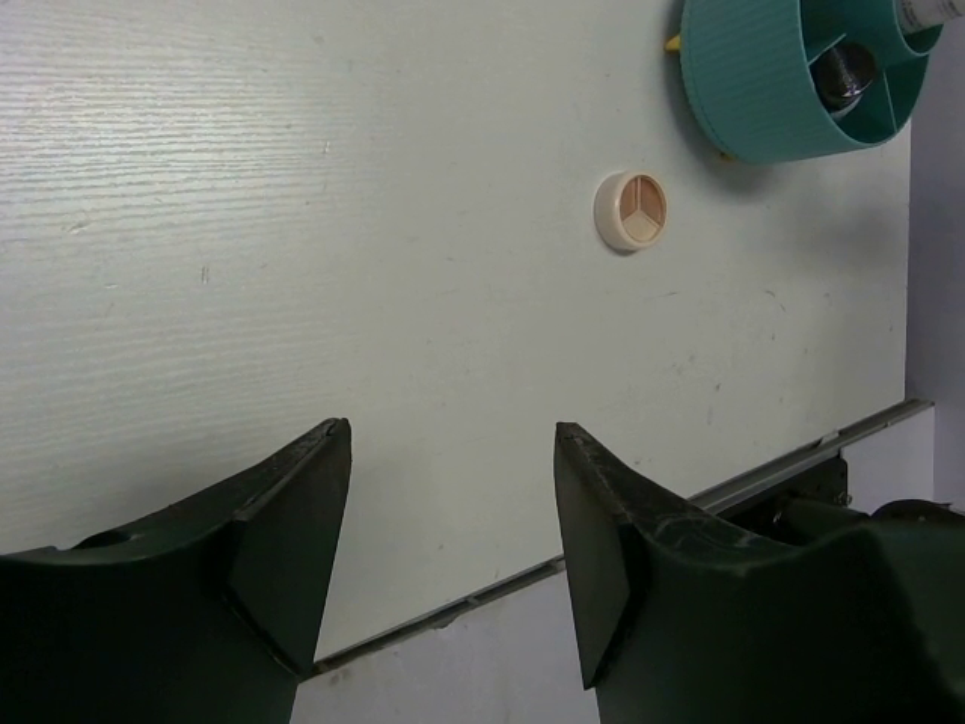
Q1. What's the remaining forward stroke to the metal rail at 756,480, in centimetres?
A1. roughly 15.4 centimetres

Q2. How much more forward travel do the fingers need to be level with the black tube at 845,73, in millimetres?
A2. roughly 238 millimetres

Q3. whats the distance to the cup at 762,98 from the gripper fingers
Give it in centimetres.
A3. roughly 31.2 centimetres

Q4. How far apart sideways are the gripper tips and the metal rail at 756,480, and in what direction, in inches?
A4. right by 9.4 inches

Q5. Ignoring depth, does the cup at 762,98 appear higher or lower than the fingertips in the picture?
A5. higher

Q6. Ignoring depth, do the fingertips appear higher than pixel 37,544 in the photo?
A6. yes

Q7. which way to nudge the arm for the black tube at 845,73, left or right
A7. right

